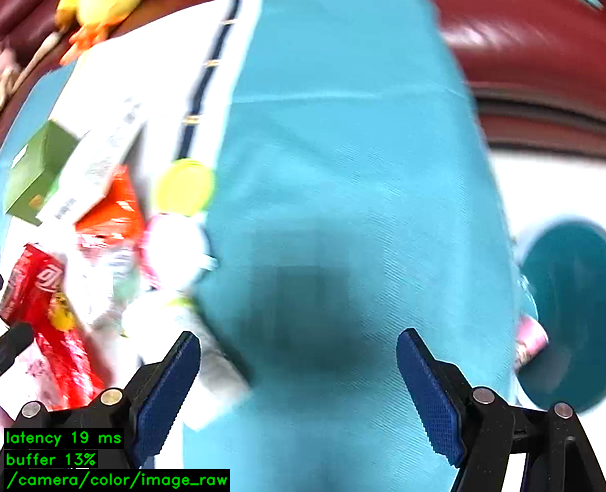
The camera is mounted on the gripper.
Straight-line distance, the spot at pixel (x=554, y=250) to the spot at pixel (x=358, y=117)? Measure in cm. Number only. 29.9
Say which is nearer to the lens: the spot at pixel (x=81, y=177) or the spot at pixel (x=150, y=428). spot at pixel (x=150, y=428)
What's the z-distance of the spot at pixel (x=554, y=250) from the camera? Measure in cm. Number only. 29.3
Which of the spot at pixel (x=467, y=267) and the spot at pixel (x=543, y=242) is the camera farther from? spot at pixel (x=543, y=242)
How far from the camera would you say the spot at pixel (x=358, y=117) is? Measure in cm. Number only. 23.9
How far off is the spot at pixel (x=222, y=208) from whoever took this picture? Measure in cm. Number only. 24.2
